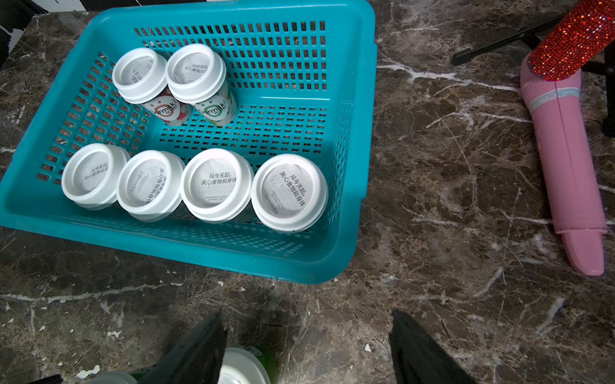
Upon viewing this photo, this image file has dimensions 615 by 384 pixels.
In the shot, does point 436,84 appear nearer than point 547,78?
No

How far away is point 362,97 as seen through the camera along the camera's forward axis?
0.185m

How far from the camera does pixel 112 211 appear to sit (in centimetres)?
25.8

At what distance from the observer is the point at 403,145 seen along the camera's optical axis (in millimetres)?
279

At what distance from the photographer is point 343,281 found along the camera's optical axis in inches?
9.59

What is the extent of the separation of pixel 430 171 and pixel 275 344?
26.0 centimetres

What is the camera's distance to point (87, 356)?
260 millimetres

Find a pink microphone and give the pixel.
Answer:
(566, 165)

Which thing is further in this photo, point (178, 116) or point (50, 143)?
point (178, 116)

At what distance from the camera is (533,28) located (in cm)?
24.7

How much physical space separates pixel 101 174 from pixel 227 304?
19.8cm

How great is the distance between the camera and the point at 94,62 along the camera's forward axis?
273 millimetres

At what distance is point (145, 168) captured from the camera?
0.236 meters

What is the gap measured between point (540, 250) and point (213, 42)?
0.436 meters

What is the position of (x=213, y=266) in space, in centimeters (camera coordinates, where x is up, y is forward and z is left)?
(-4.9, 16.4, 6.9)

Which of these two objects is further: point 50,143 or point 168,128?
point 168,128

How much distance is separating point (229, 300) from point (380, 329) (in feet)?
0.560

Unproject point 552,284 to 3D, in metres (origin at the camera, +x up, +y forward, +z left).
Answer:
(-0.081, 0.215, -0.248)
